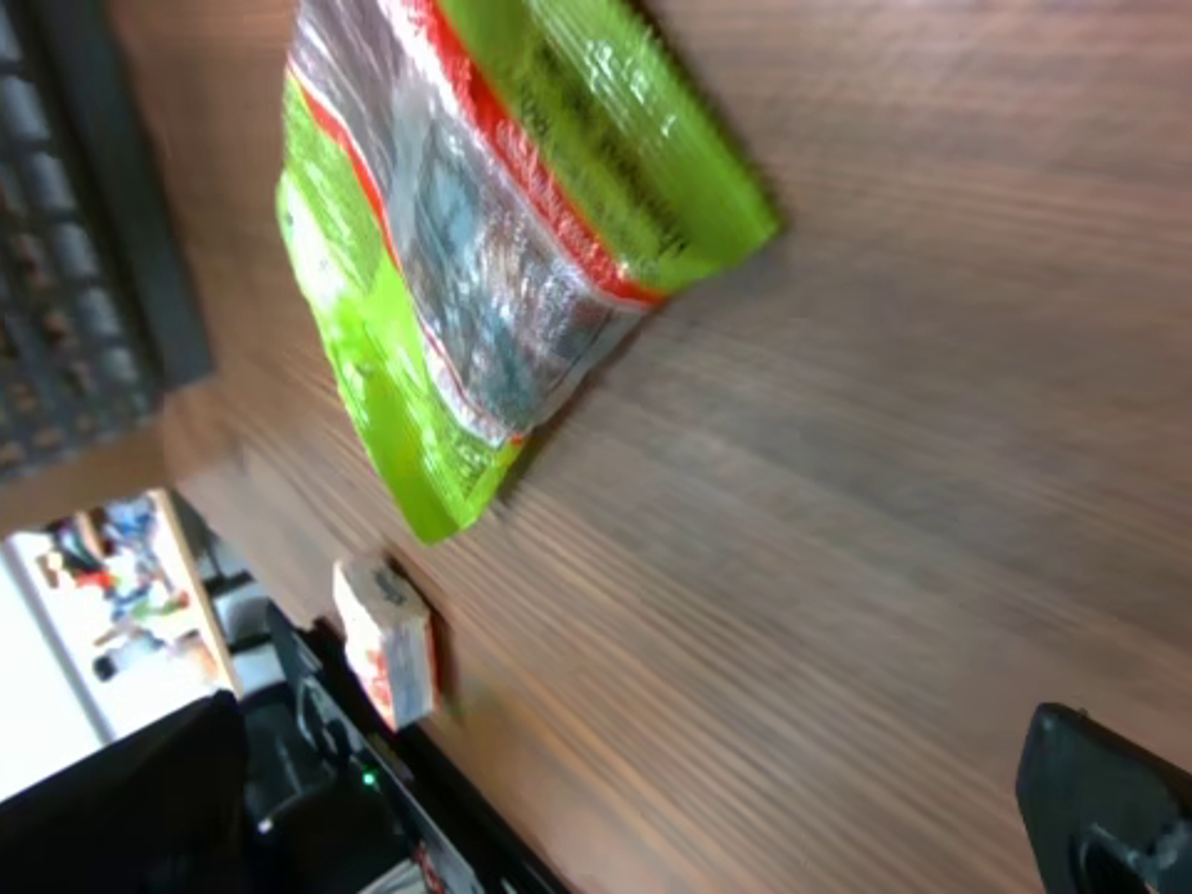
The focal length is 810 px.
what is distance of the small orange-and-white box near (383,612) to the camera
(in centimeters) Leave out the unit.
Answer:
35.6
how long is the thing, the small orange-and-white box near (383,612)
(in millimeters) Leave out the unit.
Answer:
84
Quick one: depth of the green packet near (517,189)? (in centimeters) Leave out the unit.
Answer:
15.8
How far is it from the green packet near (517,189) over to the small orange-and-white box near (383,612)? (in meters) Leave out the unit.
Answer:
0.250
